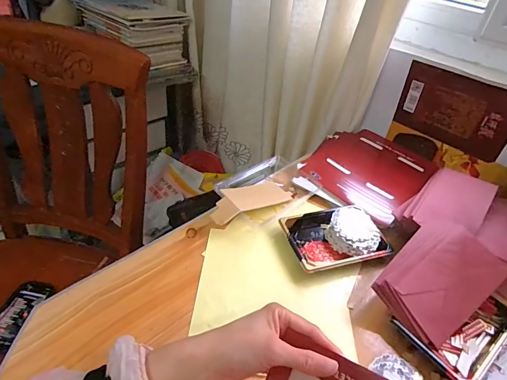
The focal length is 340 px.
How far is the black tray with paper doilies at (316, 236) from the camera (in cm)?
58.0
